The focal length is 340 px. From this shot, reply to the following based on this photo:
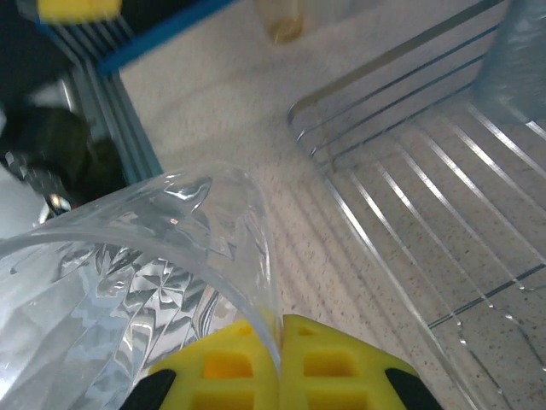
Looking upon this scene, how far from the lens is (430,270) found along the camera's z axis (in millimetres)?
322

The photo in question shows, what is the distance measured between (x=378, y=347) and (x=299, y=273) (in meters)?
0.10

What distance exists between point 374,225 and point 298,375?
1.020 ft

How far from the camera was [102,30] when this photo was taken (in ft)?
1.94

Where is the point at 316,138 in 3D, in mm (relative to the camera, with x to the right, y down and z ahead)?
(52, -87, 420)

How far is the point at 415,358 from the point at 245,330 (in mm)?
273

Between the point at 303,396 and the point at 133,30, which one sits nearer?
the point at 303,396

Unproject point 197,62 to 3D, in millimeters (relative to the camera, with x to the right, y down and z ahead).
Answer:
(-124, -236, 539)

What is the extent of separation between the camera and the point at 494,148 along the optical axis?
358 millimetres

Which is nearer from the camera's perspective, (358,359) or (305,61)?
(358,359)

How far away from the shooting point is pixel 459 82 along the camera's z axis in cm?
40.4

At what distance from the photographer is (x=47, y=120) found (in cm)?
34.3

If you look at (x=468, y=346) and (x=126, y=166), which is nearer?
(x=468, y=346)

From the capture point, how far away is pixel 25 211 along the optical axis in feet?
1.62

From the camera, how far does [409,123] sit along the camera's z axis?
1.300 ft

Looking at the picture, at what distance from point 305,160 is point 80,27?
47.9cm

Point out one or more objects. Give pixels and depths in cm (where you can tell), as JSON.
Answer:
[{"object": "dish rack", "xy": [426, 197], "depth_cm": 35.3}, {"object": "clear cup", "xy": [129, 282]}]

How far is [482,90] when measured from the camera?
0.36 metres
